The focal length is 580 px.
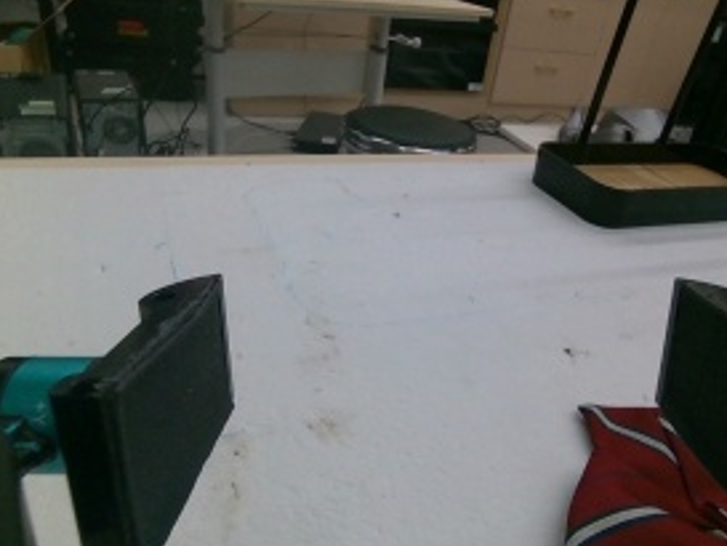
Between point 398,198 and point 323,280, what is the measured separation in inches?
5.05

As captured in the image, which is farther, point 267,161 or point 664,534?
point 267,161

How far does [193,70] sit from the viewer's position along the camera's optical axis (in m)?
2.636

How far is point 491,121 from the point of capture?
298.3cm

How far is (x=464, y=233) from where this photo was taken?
375mm

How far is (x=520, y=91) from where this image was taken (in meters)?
3.011

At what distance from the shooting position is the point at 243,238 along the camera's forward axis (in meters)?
0.336

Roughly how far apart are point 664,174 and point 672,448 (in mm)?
351

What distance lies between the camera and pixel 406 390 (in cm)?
23.9

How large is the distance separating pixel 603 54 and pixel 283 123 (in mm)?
1774

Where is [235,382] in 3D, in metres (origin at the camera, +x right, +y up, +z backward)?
(-0.051, -0.044, -0.233)

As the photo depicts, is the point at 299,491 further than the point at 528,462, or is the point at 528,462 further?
the point at 528,462

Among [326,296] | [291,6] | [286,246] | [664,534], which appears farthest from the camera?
[291,6]

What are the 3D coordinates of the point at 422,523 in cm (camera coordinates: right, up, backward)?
(1.9, -8.1, -18.6)

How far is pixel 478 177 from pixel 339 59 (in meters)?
1.658

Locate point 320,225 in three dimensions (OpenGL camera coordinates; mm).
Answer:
(-26, 30, -362)

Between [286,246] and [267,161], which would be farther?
[267,161]

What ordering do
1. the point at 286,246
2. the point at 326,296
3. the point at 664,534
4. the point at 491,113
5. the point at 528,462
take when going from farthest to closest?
the point at 491,113 → the point at 286,246 → the point at 326,296 → the point at 528,462 → the point at 664,534

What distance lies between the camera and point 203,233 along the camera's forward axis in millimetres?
337

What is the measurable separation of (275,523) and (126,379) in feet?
0.432

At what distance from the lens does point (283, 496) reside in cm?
19.0

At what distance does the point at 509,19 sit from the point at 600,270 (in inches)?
109.70

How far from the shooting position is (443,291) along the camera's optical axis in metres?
0.310
